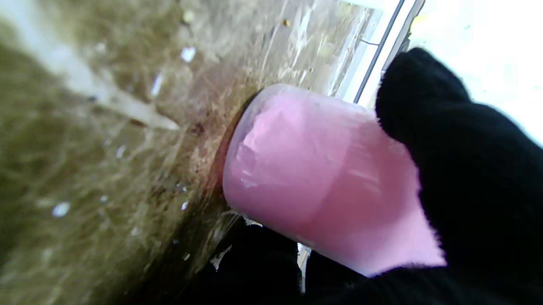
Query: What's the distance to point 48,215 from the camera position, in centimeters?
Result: Point 48,215 sits about 4 centimeters away.
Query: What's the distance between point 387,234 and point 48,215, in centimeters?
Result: ~8 centimeters
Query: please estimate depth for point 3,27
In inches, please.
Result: Point 3,27 sits about 1 inch away.
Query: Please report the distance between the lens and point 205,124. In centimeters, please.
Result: The depth is 8 centimeters.
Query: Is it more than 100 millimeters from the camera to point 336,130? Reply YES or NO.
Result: NO.
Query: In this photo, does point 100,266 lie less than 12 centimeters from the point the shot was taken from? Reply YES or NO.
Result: YES.
